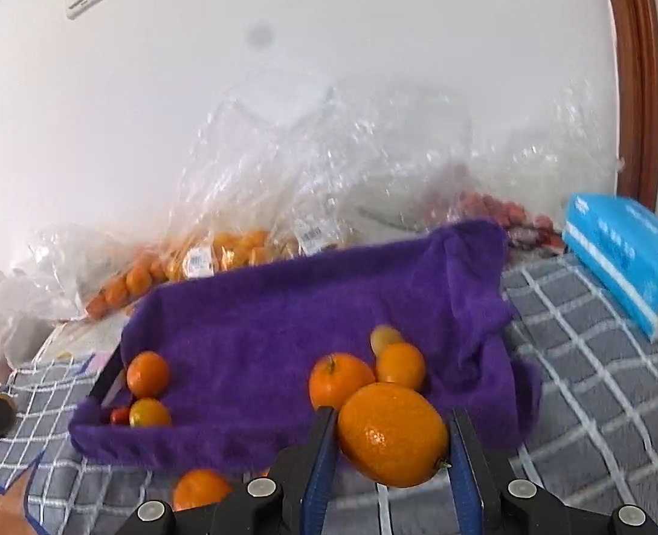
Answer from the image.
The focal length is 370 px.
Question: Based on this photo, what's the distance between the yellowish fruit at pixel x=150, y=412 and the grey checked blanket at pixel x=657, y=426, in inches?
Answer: about 13.2 inches

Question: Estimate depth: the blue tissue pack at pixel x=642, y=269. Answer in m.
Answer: about 0.203 meters

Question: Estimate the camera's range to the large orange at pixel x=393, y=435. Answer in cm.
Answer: about 9.2 centimeters

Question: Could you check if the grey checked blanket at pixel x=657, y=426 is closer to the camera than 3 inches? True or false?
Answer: false

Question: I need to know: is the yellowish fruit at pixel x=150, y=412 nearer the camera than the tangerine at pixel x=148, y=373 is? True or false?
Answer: true

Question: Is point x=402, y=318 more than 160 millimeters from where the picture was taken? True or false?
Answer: true

